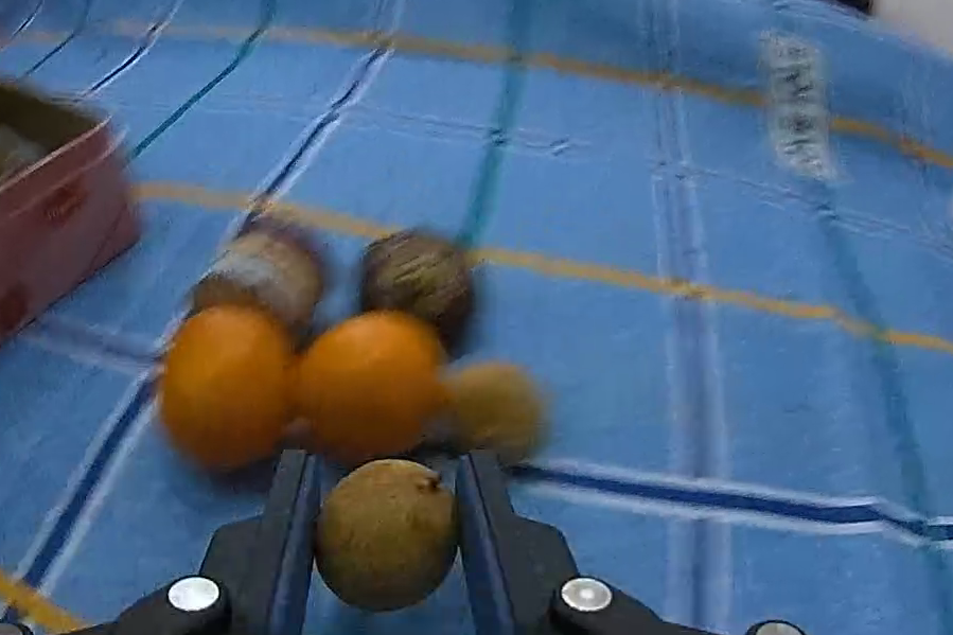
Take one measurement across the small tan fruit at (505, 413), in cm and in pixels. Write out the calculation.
Real size ~ 2.5 cm
Edge pixels: (446, 402), (549, 422)
Apparent size = sqrt((549 - 446)**2 + (422 - 402)**2) = 105 px
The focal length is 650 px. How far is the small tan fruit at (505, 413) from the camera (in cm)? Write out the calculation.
Depth = focal length * real size / apparent size = 650 * 2.5 / 105 = 15.5 cm
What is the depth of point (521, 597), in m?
0.08
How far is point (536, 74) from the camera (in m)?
0.32
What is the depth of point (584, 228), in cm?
22.6
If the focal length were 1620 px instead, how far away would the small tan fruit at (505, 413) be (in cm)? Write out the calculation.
Depth = focal length * real size / apparent size = 1620 * 2.5 / 105 = 38.6 cm
